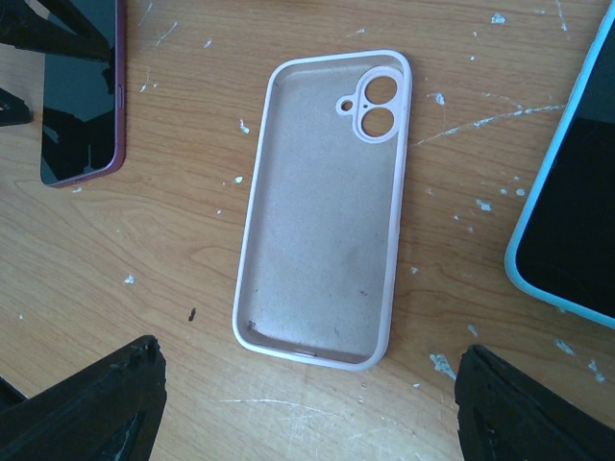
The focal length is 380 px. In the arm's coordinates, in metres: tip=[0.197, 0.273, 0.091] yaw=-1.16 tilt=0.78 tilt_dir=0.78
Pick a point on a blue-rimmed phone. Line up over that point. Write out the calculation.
Blue-rimmed phone: at (572, 222)
Where the gripper would land: (373, 338)
Error right in the image ≈ 0.080 m
Error up in the image ≈ 0.045 m
Image right, in the arm's axes = (cos(yaw), sin(yaw)) = (cos(-1.16), sin(-1.16)) = (0.399, -0.917)
Image up, in the arm's axes = (-sin(yaw), cos(yaw)) = (0.917, 0.399)
Move = error right × image right + error up × image up = 0.080 × (0.399, -0.917) + 0.045 × (0.917, 0.399) = (0.073, -0.055) m
Goal = tip + move = (0.197, 0.273) + (0.073, -0.055) = (0.270, 0.218) m
Distance to move = √(0.073² + (-0.055)²) = 0.091 m
Already lined up (within 0.02 m)? 0.091 ≥ 0.02, so no
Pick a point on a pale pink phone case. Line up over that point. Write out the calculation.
Pale pink phone case: at (322, 211)
Where the gripper would land: (373, 338)
Error right in the image ≈ -0.022 m
Error up in the image ≈ 0.061 m
Image right, in the arm's axes = (cos(yaw), sin(yaw)) = (cos(-1.16), sin(-1.16)) = (0.399, -0.917)
Image up, in the arm's axes = (-sin(yaw), cos(yaw)) = (0.917, 0.399)
Move = error right × image right + error up × image up = -0.022 × (0.399, -0.917) + 0.061 × (0.917, 0.399) = (0.047, 0.045) m
Goal = tip + move = (0.197, 0.273) + (0.047, 0.045) = (0.244, 0.318) m
Distance to move = √(0.047² + 0.045²) = 0.065 m
Already lined up (within 0.02 m)? 0.065 ≥ 0.02, so no
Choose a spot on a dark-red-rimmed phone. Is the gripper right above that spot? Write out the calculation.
Dark-red-rimmed phone: at (82, 92)
Where the gripper would land: (373, 338)
Error right in the image ≈ -0.194 m
Error up in the image ≈ 0.162 m
Image right, in the arm's axes = (cos(yaw), sin(yaw)) = (cos(-1.16), sin(-1.16)) = (0.399, -0.917)
Image up, in the arm's axes = (-sin(yaw), cos(yaw)) = (0.917, 0.399)
Move = error right × image right + error up × image up = -0.194 × (0.399, -0.917) + 0.162 × (0.917, 0.399) = (0.071, 0.243) m
Goal = tip + move = (0.197, 0.273) + (0.071, 0.243) = (0.268, 0.516) m
Distance to move = √(0.071² + 0.243²) = 0.253 m
Lined up (within 0.02 m)? 0.253 ≥ 0.02, so no
